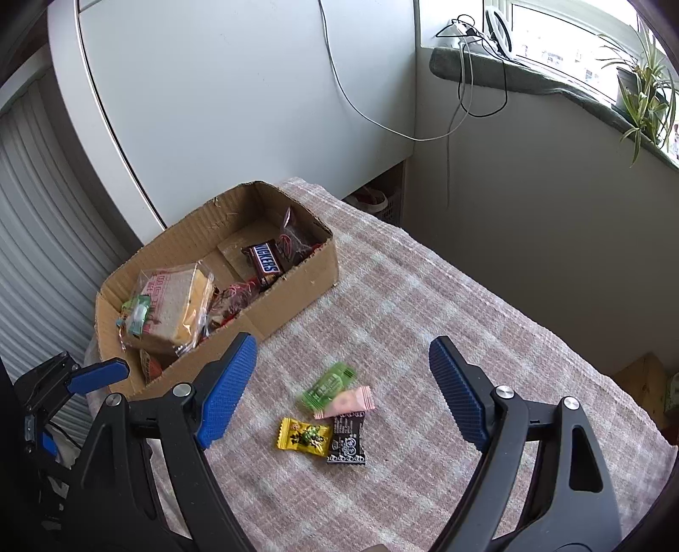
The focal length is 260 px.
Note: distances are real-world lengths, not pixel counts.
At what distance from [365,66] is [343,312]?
1.490 feet

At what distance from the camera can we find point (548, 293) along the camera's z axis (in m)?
0.54

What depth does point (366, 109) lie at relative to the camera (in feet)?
1.51

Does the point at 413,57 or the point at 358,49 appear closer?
the point at 358,49

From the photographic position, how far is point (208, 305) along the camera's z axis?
8.82 inches

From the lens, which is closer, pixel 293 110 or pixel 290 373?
pixel 290 373

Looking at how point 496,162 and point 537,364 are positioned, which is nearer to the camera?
point 537,364

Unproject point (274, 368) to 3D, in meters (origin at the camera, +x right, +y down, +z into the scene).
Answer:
(-0.060, 0.090, 0.219)

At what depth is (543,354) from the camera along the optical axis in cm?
19.1

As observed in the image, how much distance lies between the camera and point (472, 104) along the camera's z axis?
17.29 inches

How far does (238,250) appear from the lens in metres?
0.31

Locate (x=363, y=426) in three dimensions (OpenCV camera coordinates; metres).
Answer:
(0.019, 0.127, 0.182)

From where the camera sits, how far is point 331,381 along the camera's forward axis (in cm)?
20.3

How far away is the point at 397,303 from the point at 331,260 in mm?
75

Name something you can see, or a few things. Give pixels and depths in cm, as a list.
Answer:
- pink candy (349, 401): 19.2 cm
- yellow candy (304, 437): 17.2 cm
- black candy (348, 439): 16.7 cm
- checked cloth (446, 297): 24.8 cm
- green candy (329, 384): 20.1 cm
- cardboard box (293, 292): 22.0 cm

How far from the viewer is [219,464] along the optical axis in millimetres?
160

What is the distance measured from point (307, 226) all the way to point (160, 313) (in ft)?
0.56

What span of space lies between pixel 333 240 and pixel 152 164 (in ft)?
0.84
